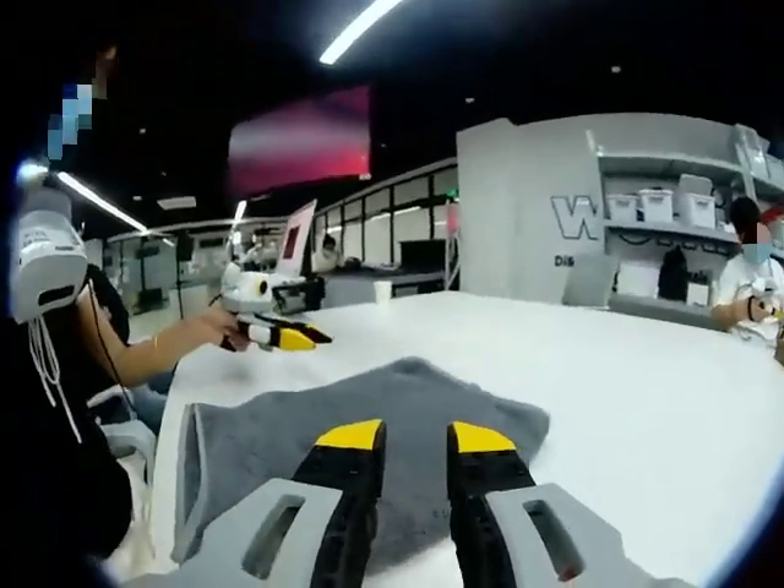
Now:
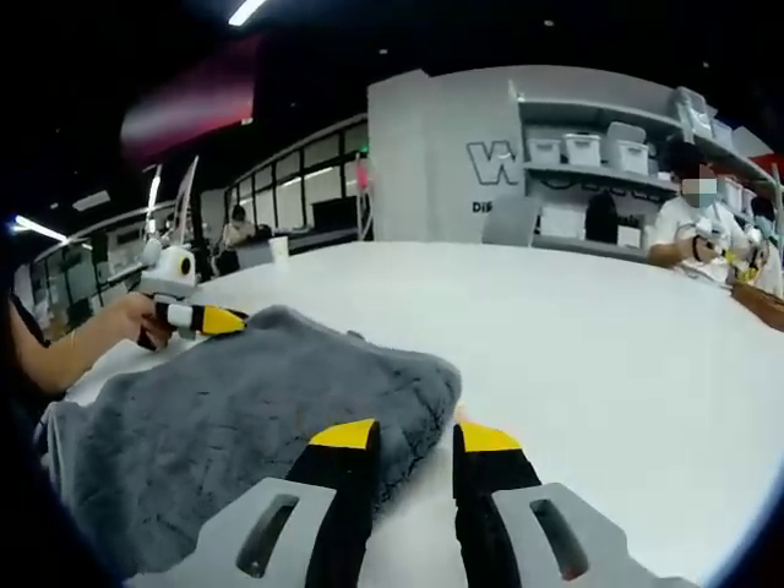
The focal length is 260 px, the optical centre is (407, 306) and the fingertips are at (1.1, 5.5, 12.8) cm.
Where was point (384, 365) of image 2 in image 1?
[500, 408]
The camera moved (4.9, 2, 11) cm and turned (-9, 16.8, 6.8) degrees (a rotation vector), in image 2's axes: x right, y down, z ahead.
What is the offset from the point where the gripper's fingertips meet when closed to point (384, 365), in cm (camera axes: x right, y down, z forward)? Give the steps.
In image 1: (500, 408)
Lens distortion: too large to triangulate
Estimated depth ≈ 16.0 cm
Right of the camera = (x - centre x) * depth / focal length = (384 - 407) * 16.0 / 260 = -1.4 cm
Down from the camera = (y - centre y) * depth / focal length = (365 - 306) * 16.0 / 260 = 3.6 cm
Offset = (right, down, depth) - fingertips = (-1.4, 3.6, 16.0) - (1.1, 5.5, 12.8) = (-2.5, -1.9, 3.2) cm
Would closing now pinch that exact spot? no
